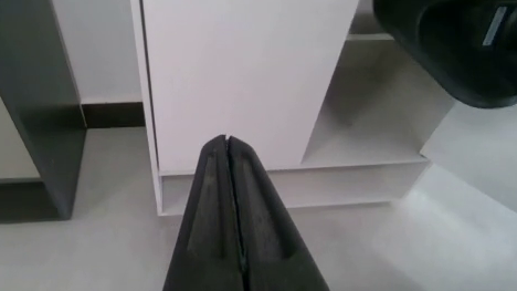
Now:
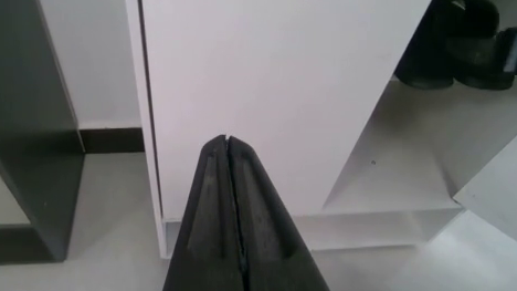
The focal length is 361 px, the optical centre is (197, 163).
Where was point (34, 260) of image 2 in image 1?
[43, 218]
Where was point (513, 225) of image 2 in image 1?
[469, 171]
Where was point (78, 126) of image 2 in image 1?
[81, 101]
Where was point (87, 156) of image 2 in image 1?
[89, 131]
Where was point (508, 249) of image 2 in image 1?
[476, 206]
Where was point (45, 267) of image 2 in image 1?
[53, 225]
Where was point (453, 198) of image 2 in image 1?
[419, 153]
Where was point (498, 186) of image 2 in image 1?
[455, 137]
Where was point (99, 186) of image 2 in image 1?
[101, 156]
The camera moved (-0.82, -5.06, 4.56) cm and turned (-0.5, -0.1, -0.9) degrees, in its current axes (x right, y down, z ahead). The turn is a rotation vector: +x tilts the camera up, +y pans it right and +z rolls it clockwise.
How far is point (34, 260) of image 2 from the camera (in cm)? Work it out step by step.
Same point in image 1: (43, 218)
Lens distortion: small
Without the rotation = (43, 218) rotated by (0.5, 0.1, 0.9) degrees = (43, 212)
Shift in y = 212 − 260 = -48 px
Pixels from centre = 212 − 163 = 49 px
Depth = (focal length × move down − pixels from centre × move ahead) / shift = (361 × (-5.06) − 49 × 4.56) / (-48) = (-1826.66 − 223.44) / (-48) = -2050.1 / (-48) = 42.7 cm
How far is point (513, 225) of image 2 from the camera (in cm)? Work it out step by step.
Same point in image 1: (469, 171)
Lens distortion: small
Without the rotation = (469, 171) rotated by (0.5, 0.1, 0.9) degrees = (470, 172)
Shift in y = 172 − 225 = -53 px
Pixels from centre = 172 − 163 = 9 px
Depth = (focal length × move down − pixels from centre × move ahead) / shift = (361 × (-5.06) − 9 × 4.56) / (-53) = (-1826.66 − 41.04) / (-53) = -1867.7 / (-53) = 35.2 cm
